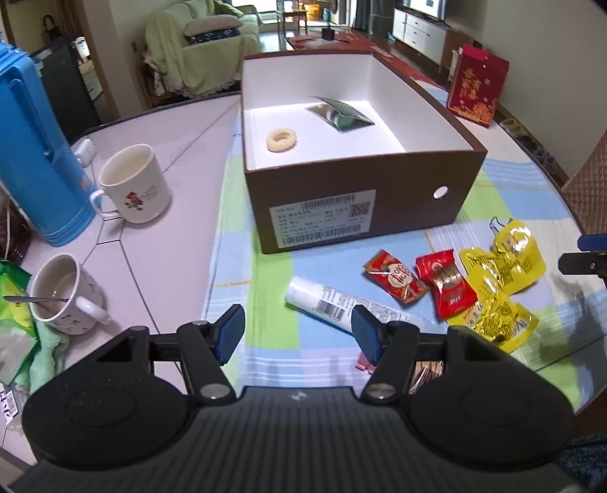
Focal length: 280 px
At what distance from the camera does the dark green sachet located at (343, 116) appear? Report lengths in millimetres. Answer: 435 mm.
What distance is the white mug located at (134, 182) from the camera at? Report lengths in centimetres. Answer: 29.1 cm.
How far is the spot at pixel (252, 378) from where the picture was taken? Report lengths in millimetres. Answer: 236 mm.
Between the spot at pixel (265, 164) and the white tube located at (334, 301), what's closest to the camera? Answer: The white tube located at (334, 301).
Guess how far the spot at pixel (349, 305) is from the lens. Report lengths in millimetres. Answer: 254 mm.
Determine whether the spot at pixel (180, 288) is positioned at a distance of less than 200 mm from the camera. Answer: No.
